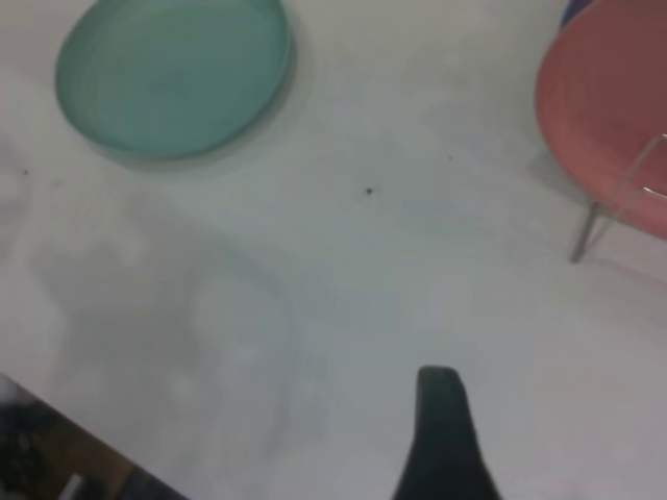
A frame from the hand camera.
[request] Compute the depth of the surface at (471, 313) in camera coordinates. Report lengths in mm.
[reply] About 421 millimeters
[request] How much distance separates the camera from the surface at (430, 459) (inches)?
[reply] About 3.6 inches
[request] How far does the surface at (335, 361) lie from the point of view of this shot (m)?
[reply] About 0.424 meters
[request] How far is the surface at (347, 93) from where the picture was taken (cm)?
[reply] About 51.5 centimeters
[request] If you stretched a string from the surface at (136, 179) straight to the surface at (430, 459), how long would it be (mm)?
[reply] About 466 millimeters
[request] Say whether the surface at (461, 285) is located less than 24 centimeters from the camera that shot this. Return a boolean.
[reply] False
